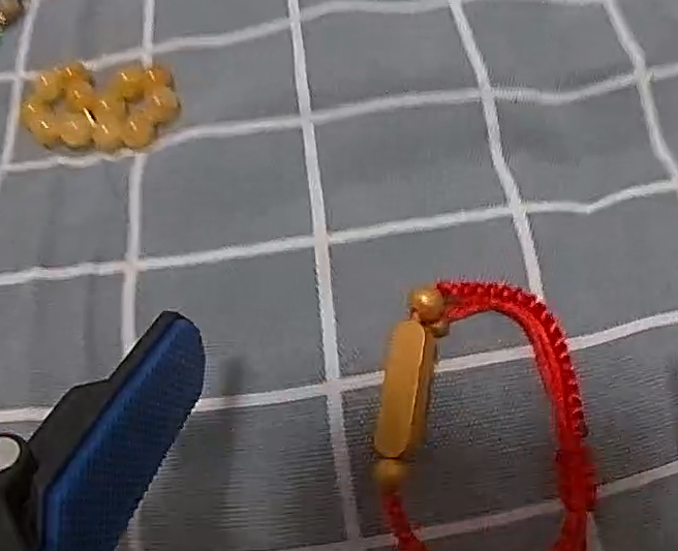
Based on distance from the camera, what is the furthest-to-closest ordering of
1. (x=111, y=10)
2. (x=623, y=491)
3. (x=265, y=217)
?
(x=111, y=10) > (x=265, y=217) > (x=623, y=491)

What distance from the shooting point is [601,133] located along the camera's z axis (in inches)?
6.35

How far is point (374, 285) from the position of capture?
0.502ft

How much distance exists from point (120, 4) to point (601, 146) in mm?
162

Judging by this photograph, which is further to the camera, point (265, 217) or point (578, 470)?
point (265, 217)

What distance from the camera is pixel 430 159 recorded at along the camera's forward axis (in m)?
0.163

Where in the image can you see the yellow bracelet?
[99, 109]

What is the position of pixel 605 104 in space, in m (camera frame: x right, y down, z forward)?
(0.074, -0.047, 0.163)

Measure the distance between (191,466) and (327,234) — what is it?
6.6 centimetres

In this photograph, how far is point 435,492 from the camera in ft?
0.439

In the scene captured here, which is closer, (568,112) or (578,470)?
(578,470)

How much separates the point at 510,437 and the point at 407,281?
0.044 metres

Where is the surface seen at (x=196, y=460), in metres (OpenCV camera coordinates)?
(-0.034, 0.043, 0.141)

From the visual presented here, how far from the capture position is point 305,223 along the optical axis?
0.525 feet

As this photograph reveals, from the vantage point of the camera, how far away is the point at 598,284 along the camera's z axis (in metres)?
0.148

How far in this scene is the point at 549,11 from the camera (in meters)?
0.175

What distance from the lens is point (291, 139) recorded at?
16.8cm

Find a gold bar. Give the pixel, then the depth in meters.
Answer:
[405, 391], 0.133 meters

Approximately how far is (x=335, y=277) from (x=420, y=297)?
0.079 feet
